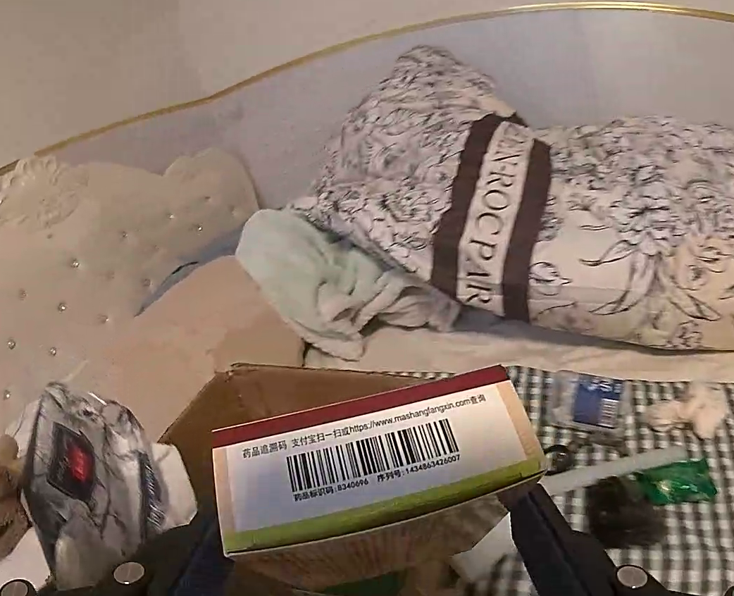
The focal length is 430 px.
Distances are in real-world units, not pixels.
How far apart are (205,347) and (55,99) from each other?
1.134m

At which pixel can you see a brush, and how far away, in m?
(622,512), 0.291 m

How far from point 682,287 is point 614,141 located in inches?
14.04

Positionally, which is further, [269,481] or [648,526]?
[648,526]

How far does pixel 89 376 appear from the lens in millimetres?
520

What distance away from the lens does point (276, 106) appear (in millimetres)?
1453

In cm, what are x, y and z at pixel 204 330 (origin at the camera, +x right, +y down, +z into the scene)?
(-23.8, 4.2, 60.6)

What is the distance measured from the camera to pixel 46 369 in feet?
2.878

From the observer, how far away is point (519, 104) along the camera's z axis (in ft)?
3.670

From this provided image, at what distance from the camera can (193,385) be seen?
509mm

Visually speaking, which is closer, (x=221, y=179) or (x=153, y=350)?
(x=153, y=350)

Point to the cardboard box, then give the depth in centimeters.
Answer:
[270, 392], 39.2 centimeters

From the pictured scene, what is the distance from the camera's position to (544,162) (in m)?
0.557

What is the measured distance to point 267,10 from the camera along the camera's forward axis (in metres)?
1.277

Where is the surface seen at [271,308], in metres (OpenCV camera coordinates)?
(-0.147, 0.014, 0.661)

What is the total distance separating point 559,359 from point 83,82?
155.7 cm

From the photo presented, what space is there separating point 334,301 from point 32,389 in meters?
0.829

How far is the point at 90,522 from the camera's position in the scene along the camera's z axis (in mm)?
140

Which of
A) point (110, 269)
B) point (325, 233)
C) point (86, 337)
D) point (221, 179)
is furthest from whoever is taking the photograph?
point (221, 179)
